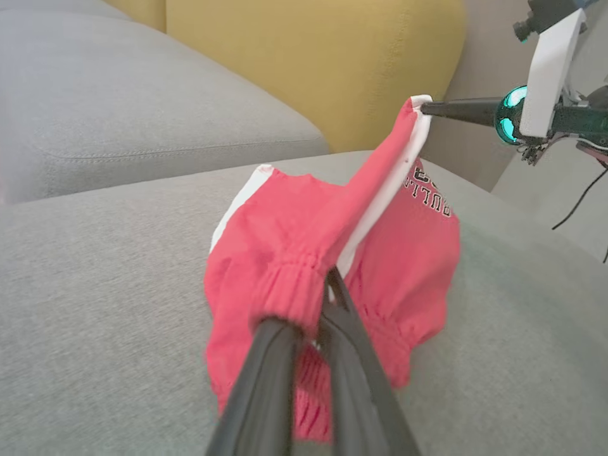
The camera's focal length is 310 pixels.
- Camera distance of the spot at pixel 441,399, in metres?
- The camera is 0.192 metres from the spot at pixel 441,399.
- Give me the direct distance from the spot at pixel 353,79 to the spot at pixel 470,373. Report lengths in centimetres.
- roughly 63.7 centimetres
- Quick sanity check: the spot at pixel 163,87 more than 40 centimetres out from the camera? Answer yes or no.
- Yes
